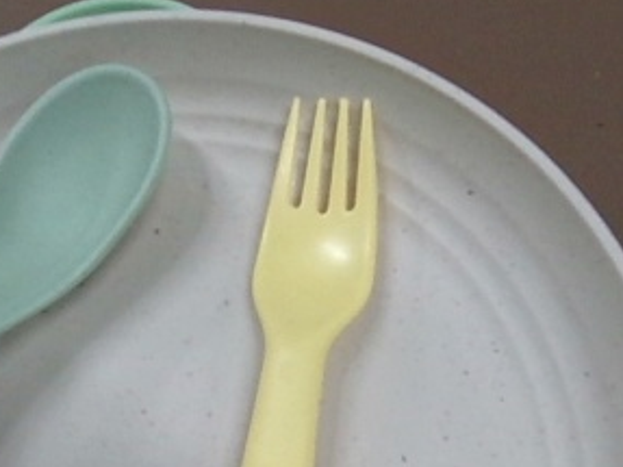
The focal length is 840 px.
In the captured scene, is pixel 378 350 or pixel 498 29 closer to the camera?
pixel 378 350

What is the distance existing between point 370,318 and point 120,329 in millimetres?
52

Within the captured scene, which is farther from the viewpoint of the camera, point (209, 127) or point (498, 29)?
point (498, 29)

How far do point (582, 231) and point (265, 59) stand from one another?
70 mm

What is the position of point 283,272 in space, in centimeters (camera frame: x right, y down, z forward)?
(-0.6, 0.8, 16.9)

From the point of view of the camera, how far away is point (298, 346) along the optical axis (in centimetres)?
16.4

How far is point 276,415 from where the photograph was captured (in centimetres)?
15.8

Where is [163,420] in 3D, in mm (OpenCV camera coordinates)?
(-30, 38, 167)

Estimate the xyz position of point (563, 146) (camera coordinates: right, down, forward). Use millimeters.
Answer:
(59, -20, 201)

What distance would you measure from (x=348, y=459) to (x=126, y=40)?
94 millimetres

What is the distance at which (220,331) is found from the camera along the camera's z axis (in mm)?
174

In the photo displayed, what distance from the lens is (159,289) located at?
0.178m

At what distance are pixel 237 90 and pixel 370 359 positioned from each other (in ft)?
0.204

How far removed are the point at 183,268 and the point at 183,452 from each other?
0.130 feet

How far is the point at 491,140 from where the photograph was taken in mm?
162

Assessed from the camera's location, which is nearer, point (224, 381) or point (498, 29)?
point (224, 381)

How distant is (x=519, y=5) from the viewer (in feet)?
0.727

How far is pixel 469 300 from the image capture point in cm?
16.9

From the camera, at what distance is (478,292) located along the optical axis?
0.554 feet

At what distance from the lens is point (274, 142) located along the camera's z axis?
18.2 cm
